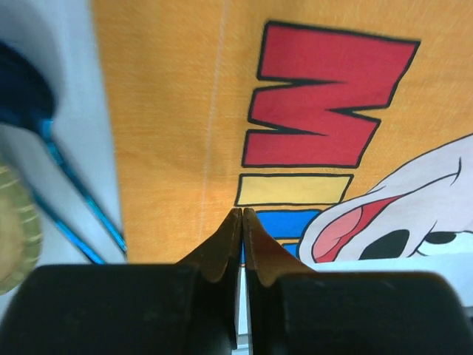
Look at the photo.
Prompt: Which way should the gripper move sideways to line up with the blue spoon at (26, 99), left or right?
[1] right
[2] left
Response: 2

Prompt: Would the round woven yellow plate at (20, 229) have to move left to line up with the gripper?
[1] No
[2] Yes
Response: 1

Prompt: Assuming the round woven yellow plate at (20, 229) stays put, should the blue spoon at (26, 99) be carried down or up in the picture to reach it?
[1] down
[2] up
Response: 1

